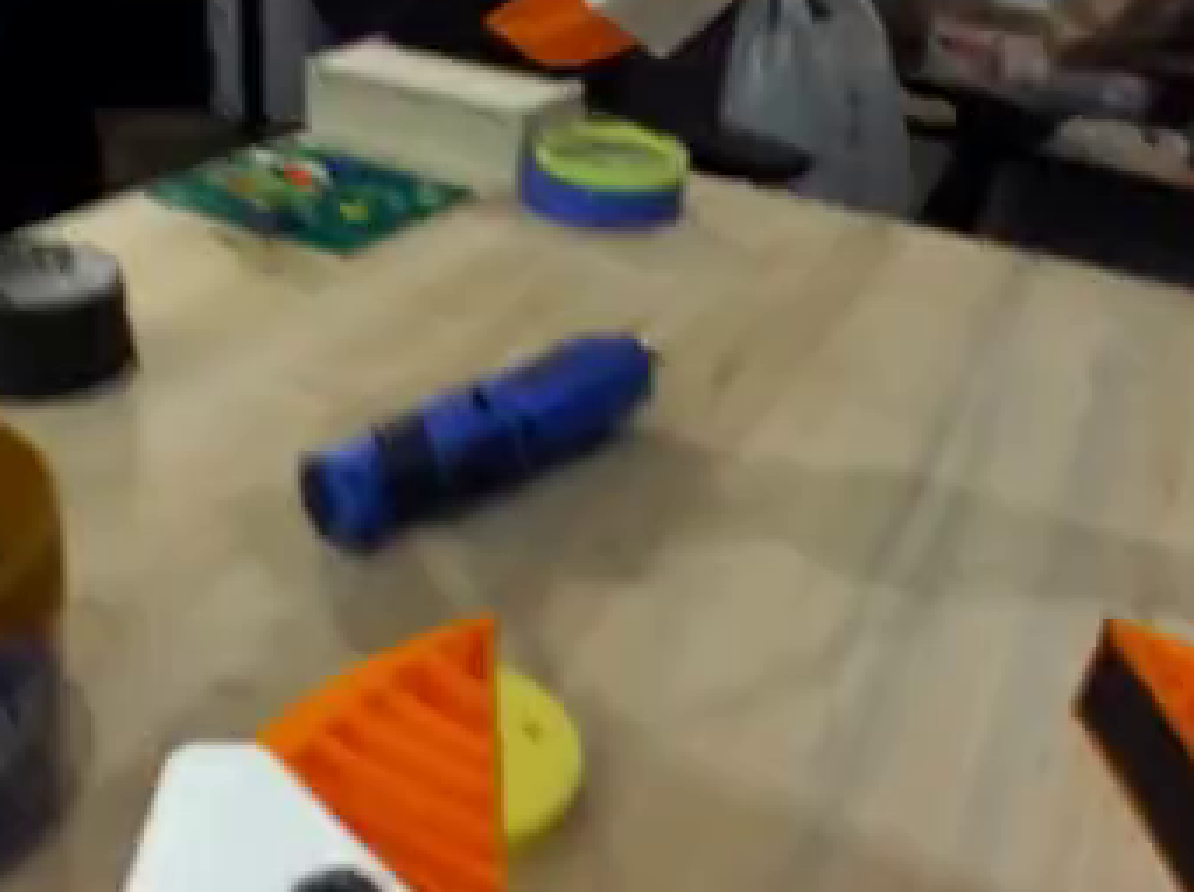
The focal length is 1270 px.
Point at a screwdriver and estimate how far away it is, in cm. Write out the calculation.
Pixel: (481, 435)
Edges: (459, 385), (504, 492)
Span in the image = √((504 − 459)² + (492 − 385)²) = 116 px
Real span ≈ 5.0 cm
Distance from the camera = focal length × real span ÷ span in the image = 1270 × 5.0 ÷ 116 = 54.7 cm
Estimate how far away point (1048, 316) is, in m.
0.804
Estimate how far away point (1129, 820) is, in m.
0.430
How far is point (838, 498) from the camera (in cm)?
59.2
